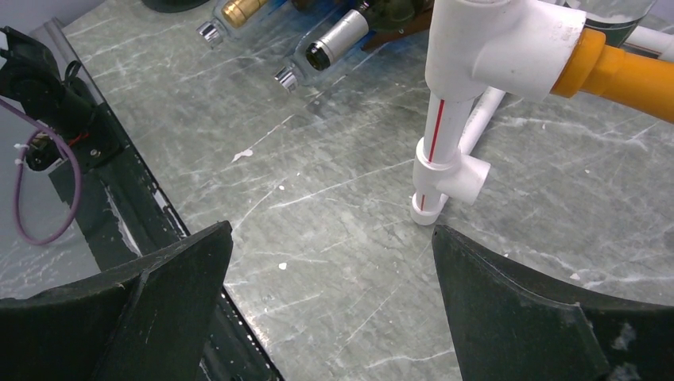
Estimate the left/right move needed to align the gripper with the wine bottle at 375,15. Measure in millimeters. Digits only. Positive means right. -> +39
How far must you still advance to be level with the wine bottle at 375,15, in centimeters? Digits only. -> 29
